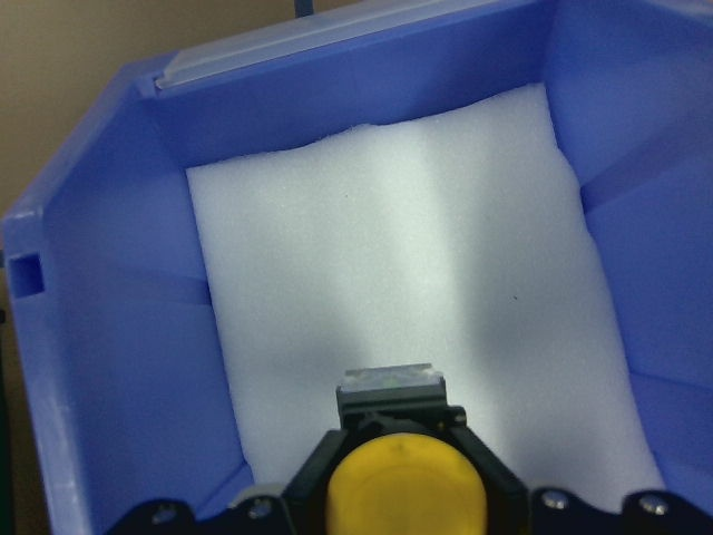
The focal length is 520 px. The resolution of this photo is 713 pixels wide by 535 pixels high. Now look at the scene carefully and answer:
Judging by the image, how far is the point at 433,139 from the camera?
237 millimetres

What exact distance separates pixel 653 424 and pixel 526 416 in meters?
0.050

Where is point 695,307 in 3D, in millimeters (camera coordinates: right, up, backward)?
(111, -13, -171)

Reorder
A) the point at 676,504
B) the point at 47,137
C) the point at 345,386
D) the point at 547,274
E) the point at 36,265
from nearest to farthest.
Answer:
1. the point at 676,504
2. the point at 36,265
3. the point at 345,386
4. the point at 547,274
5. the point at 47,137

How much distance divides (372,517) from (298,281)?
0.127m

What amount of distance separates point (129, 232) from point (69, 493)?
0.281ft

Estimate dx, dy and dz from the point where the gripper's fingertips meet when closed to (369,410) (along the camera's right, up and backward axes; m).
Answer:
(-0.008, 0.012, -0.004)

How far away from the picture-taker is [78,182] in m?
0.153

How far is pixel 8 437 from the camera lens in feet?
0.835

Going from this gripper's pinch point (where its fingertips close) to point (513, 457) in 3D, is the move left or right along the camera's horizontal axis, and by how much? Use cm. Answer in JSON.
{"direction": "right", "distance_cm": 5.4}

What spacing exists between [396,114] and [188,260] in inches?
4.46

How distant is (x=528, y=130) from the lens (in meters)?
0.235

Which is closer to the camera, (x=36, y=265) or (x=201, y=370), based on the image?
(x=36, y=265)

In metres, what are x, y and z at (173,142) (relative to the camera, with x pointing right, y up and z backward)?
(-0.082, 0.055, -0.228)

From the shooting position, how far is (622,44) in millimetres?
175

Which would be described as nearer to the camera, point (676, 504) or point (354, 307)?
point (676, 504)

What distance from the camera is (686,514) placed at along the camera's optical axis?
0.101m

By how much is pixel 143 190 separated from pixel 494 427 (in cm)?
17.3

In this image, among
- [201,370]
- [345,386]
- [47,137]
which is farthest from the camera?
[47,137]

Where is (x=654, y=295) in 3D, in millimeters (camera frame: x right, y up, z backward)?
(110, -11, -192)

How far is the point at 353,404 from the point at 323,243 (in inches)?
3.56

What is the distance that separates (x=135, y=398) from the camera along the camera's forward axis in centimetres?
15.6

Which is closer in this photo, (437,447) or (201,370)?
(437,447)

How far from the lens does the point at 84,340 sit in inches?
5.42

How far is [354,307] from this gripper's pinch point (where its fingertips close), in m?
0.083

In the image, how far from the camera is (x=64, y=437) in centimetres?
12.4

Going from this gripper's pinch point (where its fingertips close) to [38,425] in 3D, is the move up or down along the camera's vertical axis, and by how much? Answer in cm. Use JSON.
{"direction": "up", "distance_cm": 2.0}
